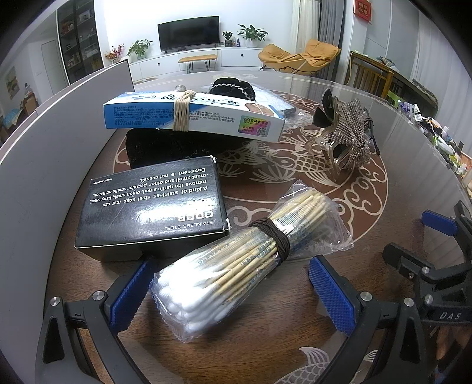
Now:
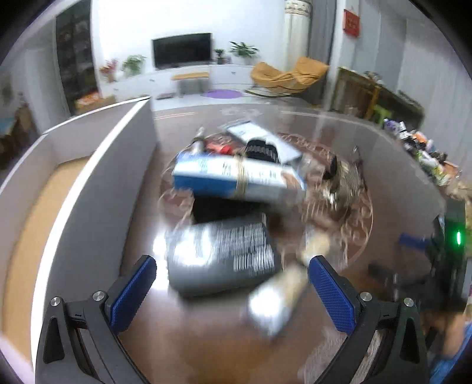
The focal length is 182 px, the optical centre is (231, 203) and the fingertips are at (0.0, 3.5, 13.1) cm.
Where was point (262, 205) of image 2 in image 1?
[222, 154]
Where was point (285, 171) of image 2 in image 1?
[255, 103]
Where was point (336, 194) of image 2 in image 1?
[334, 139]
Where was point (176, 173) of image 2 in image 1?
[105, 107]
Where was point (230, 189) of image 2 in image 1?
[168, 119]
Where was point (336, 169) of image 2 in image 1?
[332, 107]
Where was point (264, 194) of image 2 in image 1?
[215, 126]
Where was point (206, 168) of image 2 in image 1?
[140, 99]
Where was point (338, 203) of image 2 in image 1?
[339, 160]
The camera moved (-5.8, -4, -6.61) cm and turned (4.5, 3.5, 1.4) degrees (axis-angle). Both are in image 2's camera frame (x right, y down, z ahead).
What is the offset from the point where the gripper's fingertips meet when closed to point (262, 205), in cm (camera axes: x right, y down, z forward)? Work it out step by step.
Same point in image 1: (222, 154)
Lens distortion: small
With the camera's turn undone = (222, 154) rotated by (-4.5, -3.5, -1.4) degrees = (210, 169)
Disparity in x = 210 − 262 = -52 px
Pixels from centre = 210 − 231 = -21 px
Depth = (focal length × move right − pixels from centre × move ahead) / disparity = (182 × (-5.8) − (-21) × (-6.61)) / (-52) = (-1055.6 − 138.81) / (-52) = -1194.41 / (-52) = 23.0 cm
Right of the camera = (x − centre x) × depth / focal length = (262 − 231) × 23.0 / 182 = 3.9 cm
Down from the camera = (y − centre y) × depth / focal length = (205 − 203) × 23.0 / 182 = 0.3 cm
From the fingertips = (right, down, depth) − fingertips = (3.9, 0.3, 23.0) − (0.0, 3.5, 13.1) = (3.9, -3.2, 9.9) cm
Would the fingertips close on that exact spot? no
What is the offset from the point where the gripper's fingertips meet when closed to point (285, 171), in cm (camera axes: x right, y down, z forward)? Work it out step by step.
Same point in image 1: (255, 103)
Lens distortion: too large to triangulate
Depth ≈ 21.9 cm
Right of the camera ≈ 6.7 cm
Down from the camera ≈ -4.0 cm
From the fingertips = (right, down, depth) − fingertips = (6.7, -4.0, 21.9) − (0.0, 3.5, 13.1) = (6.7, -7.5, 8.8) cm
Would the fingertips close on that exact spot? no
